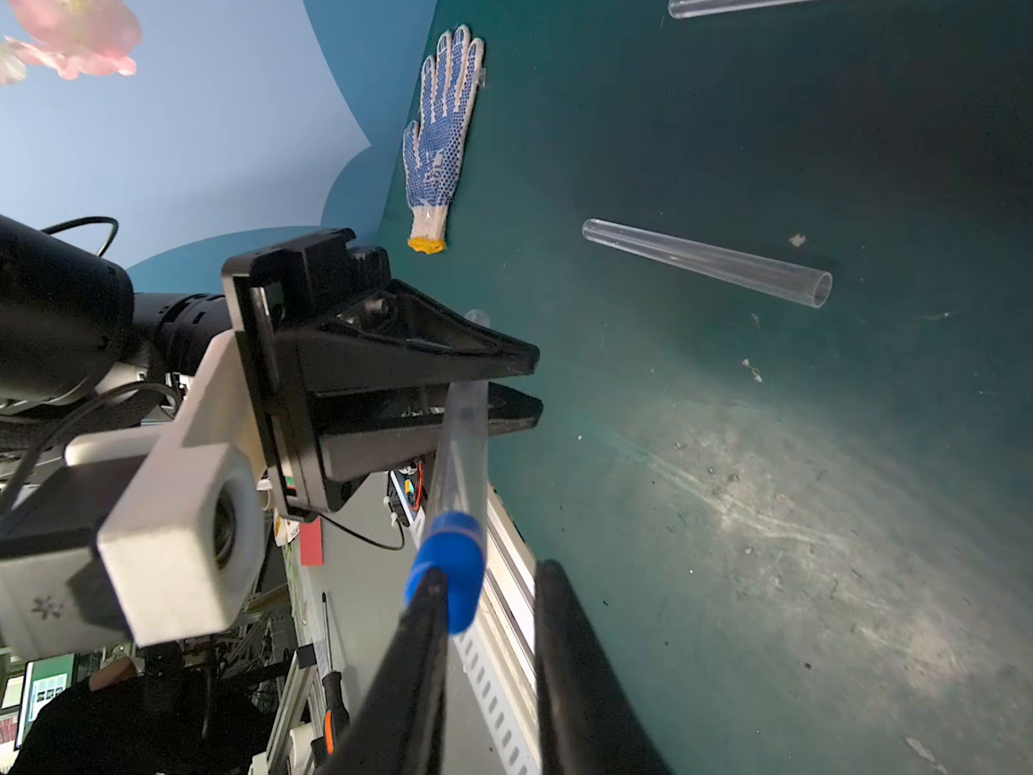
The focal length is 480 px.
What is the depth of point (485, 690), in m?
0.380
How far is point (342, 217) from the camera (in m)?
0.688
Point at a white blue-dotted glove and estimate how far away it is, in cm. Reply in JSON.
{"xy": [434, 139], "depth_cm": 52.8}
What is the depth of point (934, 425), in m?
0.178
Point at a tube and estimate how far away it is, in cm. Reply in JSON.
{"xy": [801, 284], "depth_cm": 21.8}
